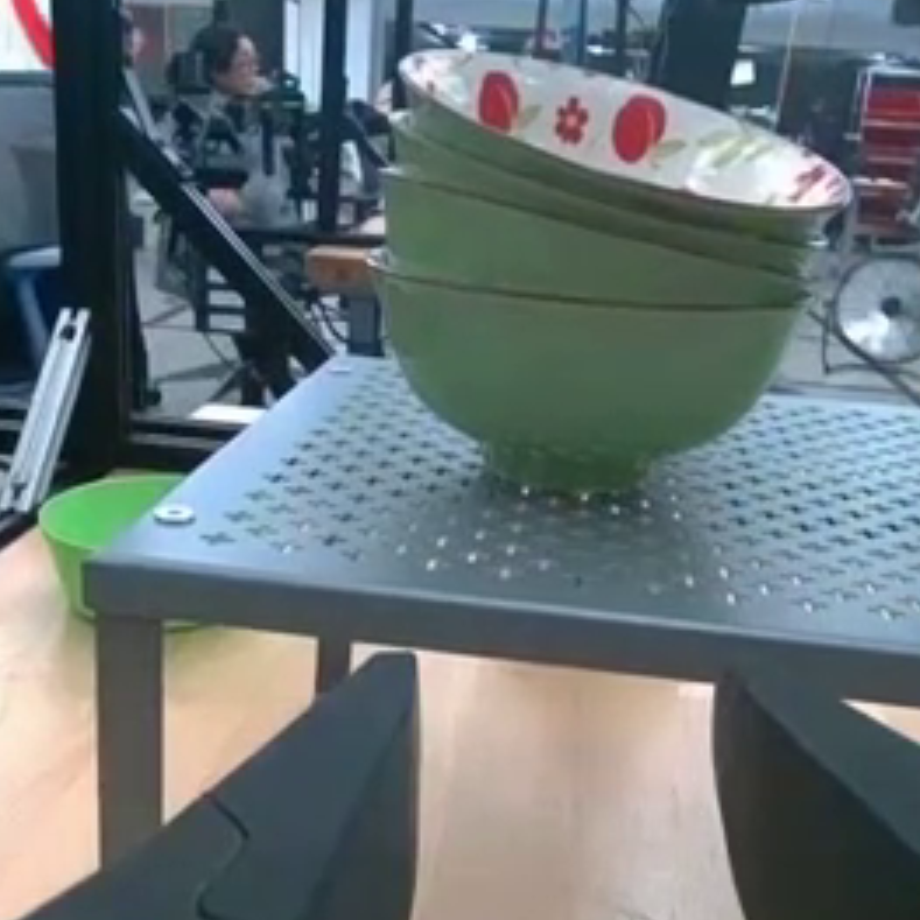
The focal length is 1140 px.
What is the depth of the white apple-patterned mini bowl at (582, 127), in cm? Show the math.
True size ~ 11.8 cm
Opposite edges: (404, 72), (841, 208)
Size in the image = sqrt((841 - 404)**2 + (208 - 72)**2) = 458 px
Depth = focal length * true size / size in the image = 1140 * 11.8 / 458 = 29.4 cm
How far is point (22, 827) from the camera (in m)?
0.416
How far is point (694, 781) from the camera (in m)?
0.486
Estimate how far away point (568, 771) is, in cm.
48.9
